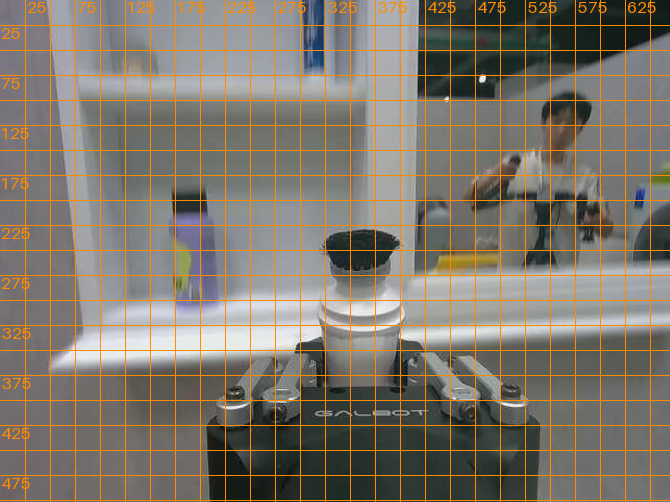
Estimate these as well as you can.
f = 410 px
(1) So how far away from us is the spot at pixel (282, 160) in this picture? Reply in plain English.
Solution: Roughly 47.5 cm.
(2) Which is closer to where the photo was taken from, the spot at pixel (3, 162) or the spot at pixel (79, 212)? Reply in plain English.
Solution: The spot at pixel (79, 212).
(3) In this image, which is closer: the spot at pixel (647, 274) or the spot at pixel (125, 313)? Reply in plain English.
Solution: The spot at pixel (125, 313) is closest.
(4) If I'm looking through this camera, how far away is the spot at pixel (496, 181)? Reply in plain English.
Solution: 45.9 cm, roughly.
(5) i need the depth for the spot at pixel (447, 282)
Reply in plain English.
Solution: Depth: 42.8 cm.
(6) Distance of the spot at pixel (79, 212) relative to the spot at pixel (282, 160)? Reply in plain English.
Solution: About 21.2 cm.
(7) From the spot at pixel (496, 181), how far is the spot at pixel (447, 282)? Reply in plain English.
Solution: That's roughly 13.2 cm.
